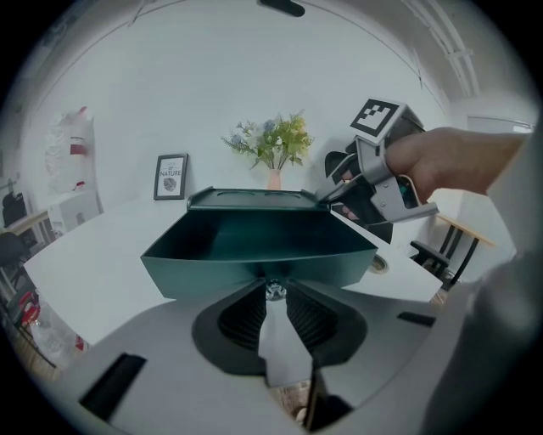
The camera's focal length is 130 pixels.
Guess how far point [326, 201] is from the lens.
~219 millimeters

I'm checking: point [294, 182] further than 260 millimeters from the camera? Yes or no?
Yes

Which of point [324, 237] and point [362, 247] is at the front, depth-wise?
Point [362, 247]

Taking 560 millimeters as the threshold, is point [289, 238] beyond it from the camera? Yes or no?
No

Please report the distance between the lens and point [305, 242].
~216 millimeters

Say the depth of point [381, 281].
~144 millimeters

Find the real distance, not the image one, between point [324, 237] and point [305, 242].
~35 millimeters

So how far is point [326, 201] from point [362, 247]?
~103 millimeters

